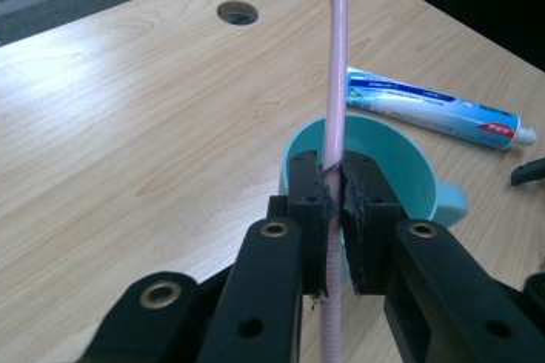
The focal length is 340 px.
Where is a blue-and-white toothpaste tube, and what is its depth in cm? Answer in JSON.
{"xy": [467, 119], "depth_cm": 33.2}
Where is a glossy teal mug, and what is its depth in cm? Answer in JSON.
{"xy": [433, 199], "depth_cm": 18.4}
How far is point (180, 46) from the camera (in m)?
0.350
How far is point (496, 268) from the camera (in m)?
0.283
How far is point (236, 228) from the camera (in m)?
0.259
